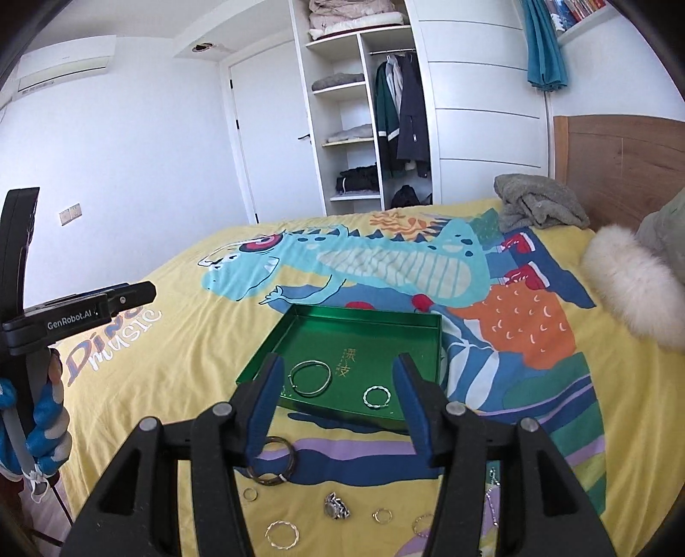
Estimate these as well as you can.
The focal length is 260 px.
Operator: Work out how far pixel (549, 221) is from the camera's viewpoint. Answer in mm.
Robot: 554 millimetres
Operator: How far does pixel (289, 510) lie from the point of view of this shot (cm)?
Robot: 22.7 centimetres
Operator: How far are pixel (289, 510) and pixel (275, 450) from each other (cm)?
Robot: 9.2 centimetres
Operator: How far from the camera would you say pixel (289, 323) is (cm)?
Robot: 52.7 centimetres
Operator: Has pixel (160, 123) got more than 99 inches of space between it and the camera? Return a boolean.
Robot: false
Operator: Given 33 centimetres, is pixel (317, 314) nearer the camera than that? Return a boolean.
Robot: false
